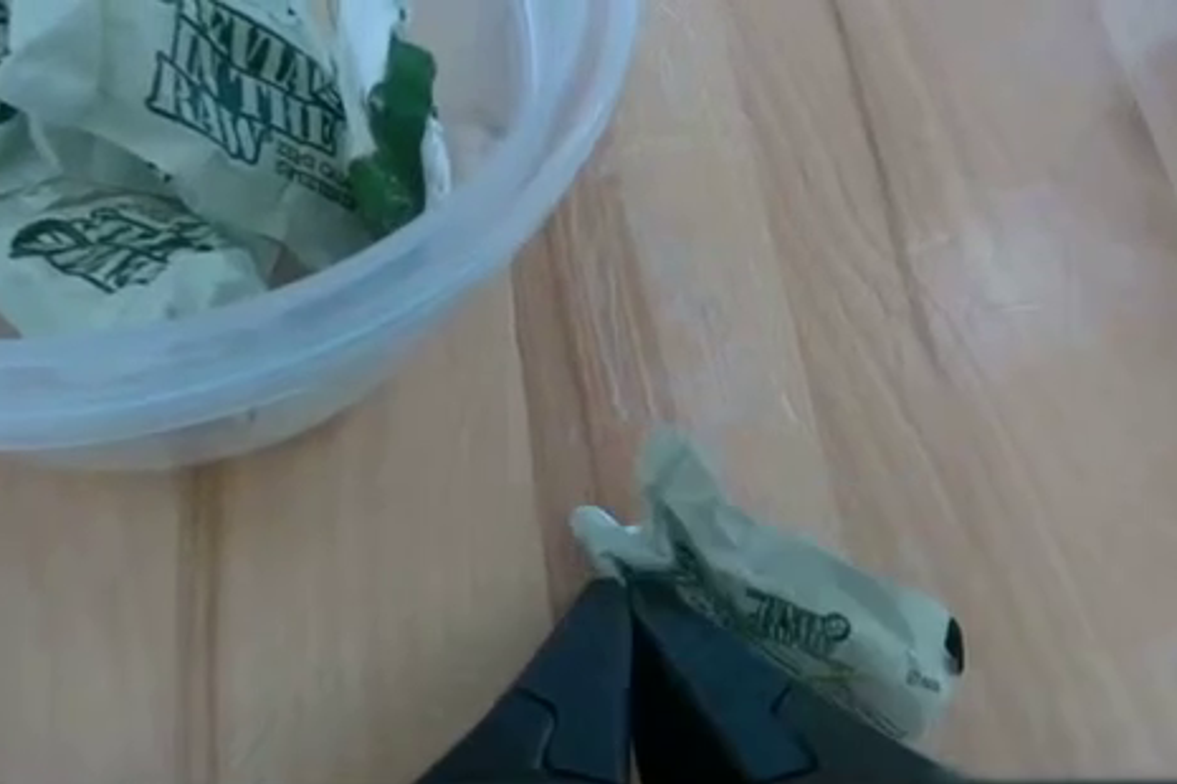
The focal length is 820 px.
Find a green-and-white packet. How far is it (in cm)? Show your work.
Location: (864, 636)
Edge pixels: (649, 509), (948, 700)
Size in the image = sqrt((948 - 649)**2 + (700 - 509)**2) = 355 px
Physical size ~ 4.2 cm
Depth = focal length * physical size / size in the image = 820 * 4.2 / 355 = 9.7 cm
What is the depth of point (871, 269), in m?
0.14
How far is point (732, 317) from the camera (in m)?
0.13
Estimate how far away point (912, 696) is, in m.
0.10
